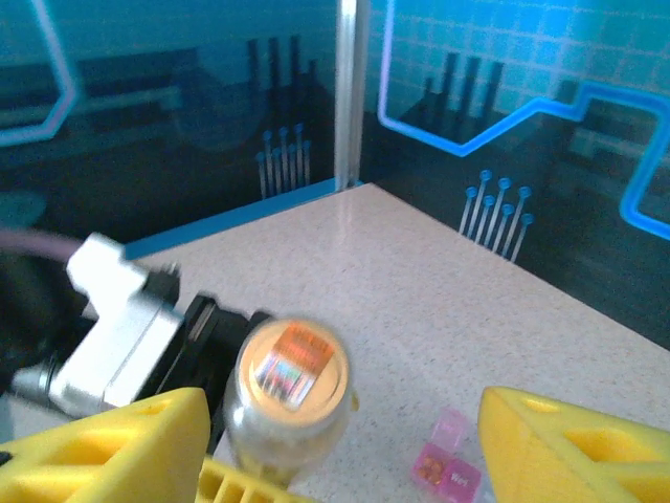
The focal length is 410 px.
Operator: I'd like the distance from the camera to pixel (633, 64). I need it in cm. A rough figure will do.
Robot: Approx. 48 cm
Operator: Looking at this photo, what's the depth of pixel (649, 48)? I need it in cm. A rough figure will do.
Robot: Approx. 46 cm
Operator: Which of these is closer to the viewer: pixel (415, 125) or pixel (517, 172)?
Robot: Pixel (517, 172)
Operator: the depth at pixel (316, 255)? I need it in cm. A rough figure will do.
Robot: Approx. 70 cm
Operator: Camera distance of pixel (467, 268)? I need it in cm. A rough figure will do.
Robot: Approx. 68 cm
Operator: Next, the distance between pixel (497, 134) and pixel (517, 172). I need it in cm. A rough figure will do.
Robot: Approx. 7 cm
